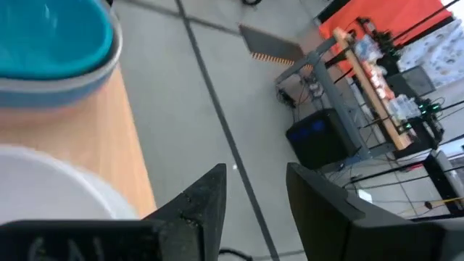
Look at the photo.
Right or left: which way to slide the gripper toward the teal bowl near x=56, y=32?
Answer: left
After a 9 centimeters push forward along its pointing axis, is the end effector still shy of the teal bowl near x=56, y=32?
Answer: yes
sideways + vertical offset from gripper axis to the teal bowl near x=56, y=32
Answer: 18.5 centimeters left, then 6.8 centimeters up
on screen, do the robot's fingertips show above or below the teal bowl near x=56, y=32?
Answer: below
